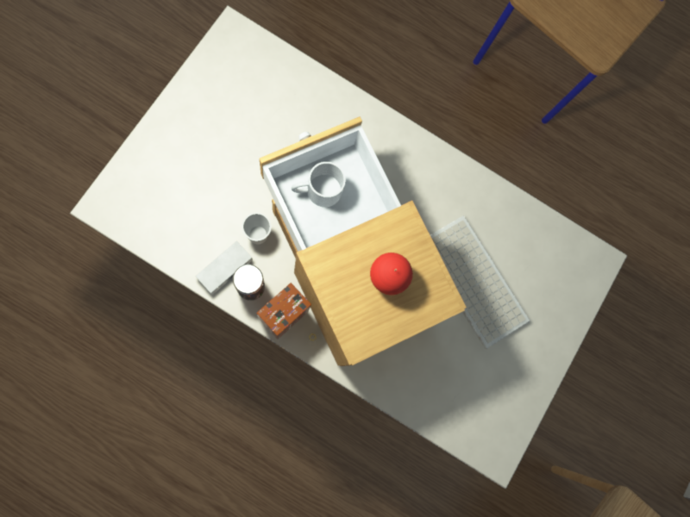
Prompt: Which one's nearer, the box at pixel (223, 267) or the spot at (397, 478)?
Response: The box at pixel (223, 267).

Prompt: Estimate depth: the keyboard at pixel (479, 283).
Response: About 1.48 metres.

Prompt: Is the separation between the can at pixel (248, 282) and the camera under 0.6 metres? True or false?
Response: False.

